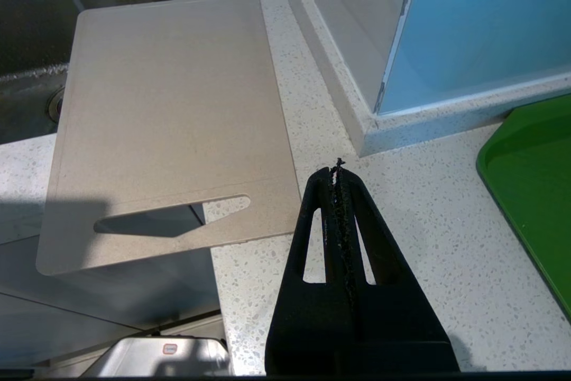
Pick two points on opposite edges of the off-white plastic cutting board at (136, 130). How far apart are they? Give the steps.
Actual size ≈ 26.6 cm
Edges: (55, 145), (280, 105)
Size in the image = √((280 − 55)² + (145 − 105)²) = 229 px
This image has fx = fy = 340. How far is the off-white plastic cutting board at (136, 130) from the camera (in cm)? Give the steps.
Depth = focal length × actual size / size in the image = 340 × 26.6 / 229 = 39.5 cm
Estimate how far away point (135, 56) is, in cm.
45.6
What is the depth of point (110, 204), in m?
0.353
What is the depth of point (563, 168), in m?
0.359
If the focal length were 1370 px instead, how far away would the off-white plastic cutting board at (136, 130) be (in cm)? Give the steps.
Depth = focal length × actual size / size in the image = 1370 × 26.6 / 229 = 159.1 cm
